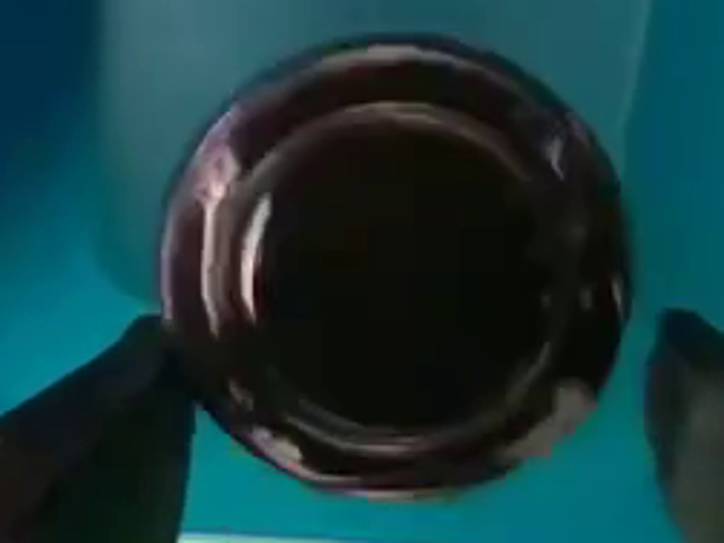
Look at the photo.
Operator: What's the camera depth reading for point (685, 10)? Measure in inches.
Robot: 6.9
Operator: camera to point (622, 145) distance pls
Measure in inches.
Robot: 7.7
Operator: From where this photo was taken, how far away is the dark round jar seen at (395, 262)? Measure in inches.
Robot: 3.5
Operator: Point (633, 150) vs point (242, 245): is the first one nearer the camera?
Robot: Nope
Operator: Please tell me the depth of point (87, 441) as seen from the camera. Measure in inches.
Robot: 2.9
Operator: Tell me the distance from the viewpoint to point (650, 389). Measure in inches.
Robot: 4.1
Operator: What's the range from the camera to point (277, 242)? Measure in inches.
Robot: 3.5
